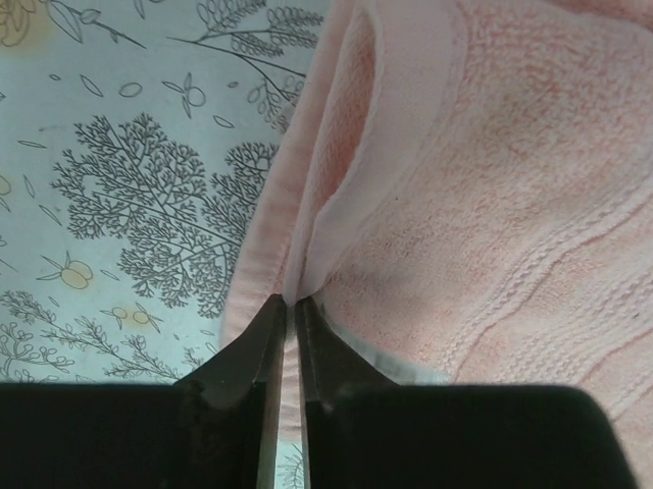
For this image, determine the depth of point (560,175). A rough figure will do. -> About 13 centimeters.
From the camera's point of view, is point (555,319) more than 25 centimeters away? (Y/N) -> N
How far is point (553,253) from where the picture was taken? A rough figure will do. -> Point (553,253) sits about 14 centimeters away.
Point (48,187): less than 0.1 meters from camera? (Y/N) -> N
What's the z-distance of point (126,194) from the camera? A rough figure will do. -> About 15 centimeters.
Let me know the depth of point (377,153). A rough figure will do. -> I'd estimate 13 centimeters.
